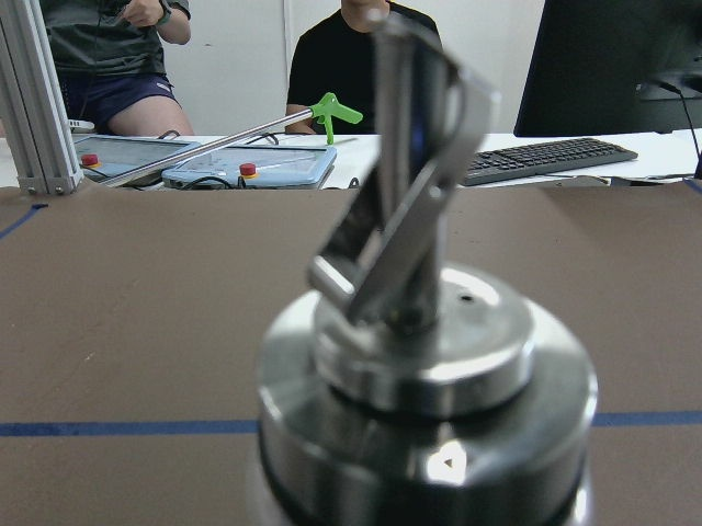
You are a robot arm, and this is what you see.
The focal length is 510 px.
The spot at pixel x=144, y=276 and the spot at pixel x=183, y=183 differ in depth, and the closer of them is the spot at pixel x=144, y=276.
Given the spot at pixel x=493, y=425 and the spot at pixel x=290, y=318, the farther one from the lens is the spot at pixel x=290, y=318.
As the crow flies, the spot at pixel x=493, y=425 to the spot at pixel x=323, y=184 is 0.84m.
The z-distance from the camera to the spot at pixel x=323, y=184 is 0.96m.
Relative to the camera, the spot at pixel x=527, y=243 sits at a depth of 0.51m.
Measured from the camera, the spot at pixel x=228, y=310 is 0.40m away.
